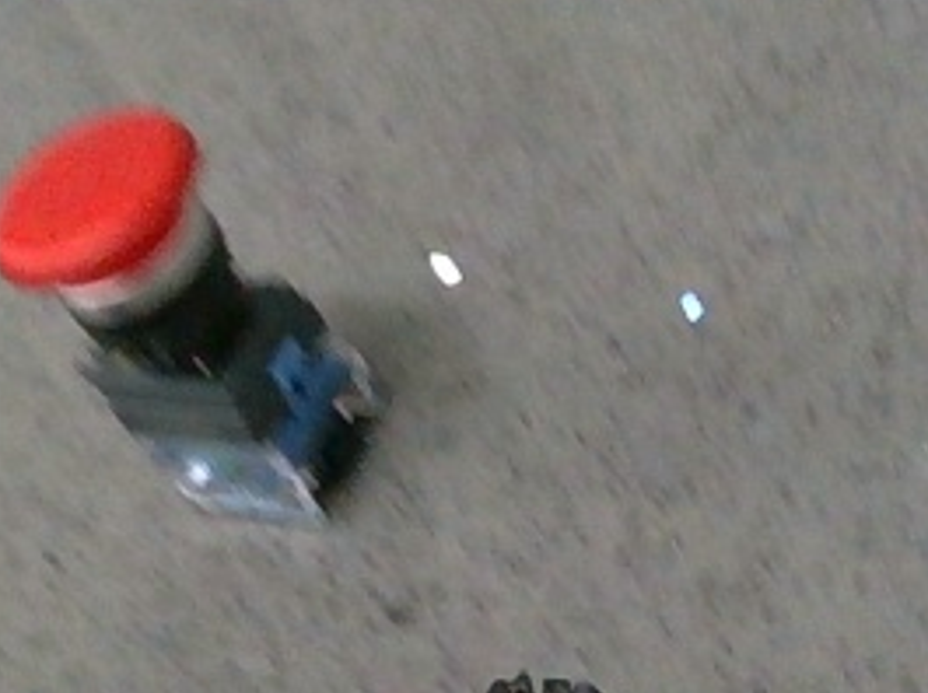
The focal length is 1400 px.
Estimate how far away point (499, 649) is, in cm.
22.9
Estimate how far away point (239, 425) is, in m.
0.240
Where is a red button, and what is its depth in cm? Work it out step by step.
Pixel: (92, 201)
Edge pixels: (13, 282), (176, 119)
Size in the image = √((176 − 13)² + (282 − 119)²) = 231 px
Real size ≈ 3.7 cm
Depth = focal length × real size / size in the image = 1400 × 3.7 / 231 = 22.4 cm
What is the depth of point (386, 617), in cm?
24.2
